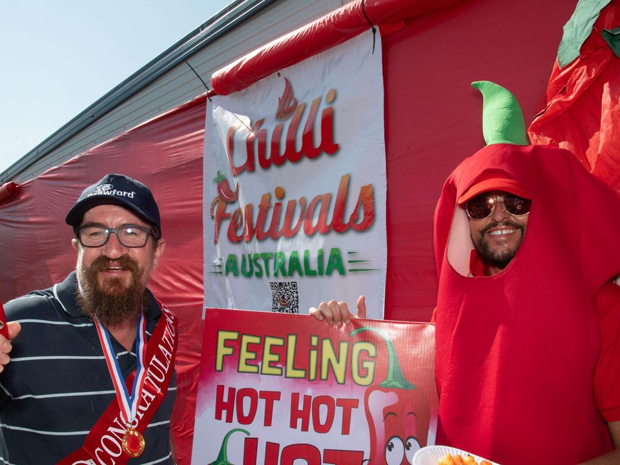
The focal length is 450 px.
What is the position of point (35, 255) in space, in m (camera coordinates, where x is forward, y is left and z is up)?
(6.62, 4.21, -0.35)

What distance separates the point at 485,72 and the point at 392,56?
588mm

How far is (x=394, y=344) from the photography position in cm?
180

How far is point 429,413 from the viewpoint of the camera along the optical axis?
5.42 ft

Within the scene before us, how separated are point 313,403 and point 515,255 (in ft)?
3.21

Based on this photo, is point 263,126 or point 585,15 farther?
point 263,126

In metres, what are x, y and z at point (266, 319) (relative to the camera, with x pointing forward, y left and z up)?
(2.02, 0.20, -0.39)

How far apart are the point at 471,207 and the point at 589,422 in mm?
722

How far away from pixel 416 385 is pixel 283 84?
2283 mm

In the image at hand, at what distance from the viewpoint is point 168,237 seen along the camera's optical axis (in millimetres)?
4199

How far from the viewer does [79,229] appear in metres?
1.91

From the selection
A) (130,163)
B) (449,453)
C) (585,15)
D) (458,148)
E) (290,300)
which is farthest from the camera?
(130,163)

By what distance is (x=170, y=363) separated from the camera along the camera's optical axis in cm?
191

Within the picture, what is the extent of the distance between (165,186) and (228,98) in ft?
3.81

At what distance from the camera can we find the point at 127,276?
1864 mm

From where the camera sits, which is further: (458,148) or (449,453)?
(458,148)

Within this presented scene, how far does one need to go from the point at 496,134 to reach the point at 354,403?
1.15 m

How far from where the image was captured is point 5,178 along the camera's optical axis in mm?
12112

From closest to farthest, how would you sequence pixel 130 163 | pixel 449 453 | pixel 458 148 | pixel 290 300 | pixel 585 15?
pixel 449 453 → pixel 585 15 → pixel 458 148 → pixel 290 300 → pixel 130 163

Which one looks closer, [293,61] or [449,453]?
[449,453]

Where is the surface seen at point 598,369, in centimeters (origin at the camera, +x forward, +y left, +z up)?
(137, -84, -40)

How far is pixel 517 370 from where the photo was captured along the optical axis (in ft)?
4.36

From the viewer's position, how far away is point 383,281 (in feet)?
8.38
